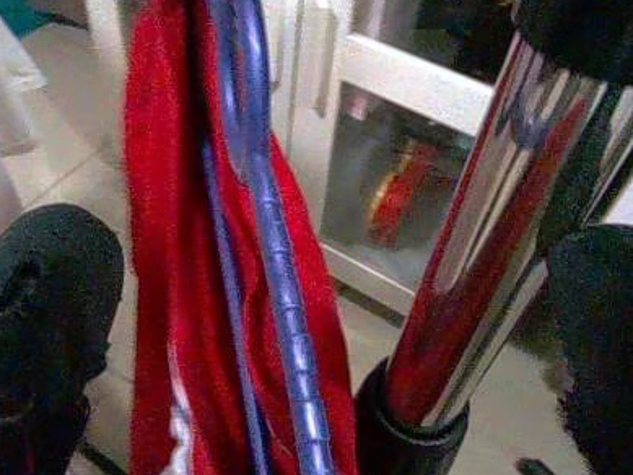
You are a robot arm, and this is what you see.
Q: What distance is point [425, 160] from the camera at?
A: about 95.4 centimeters
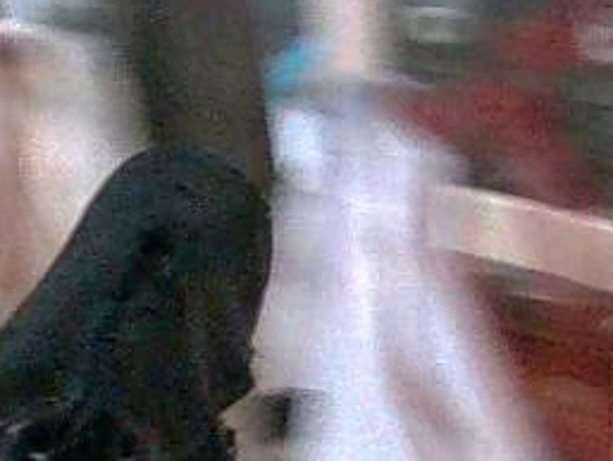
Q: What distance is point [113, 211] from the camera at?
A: about 8.3 centimeters
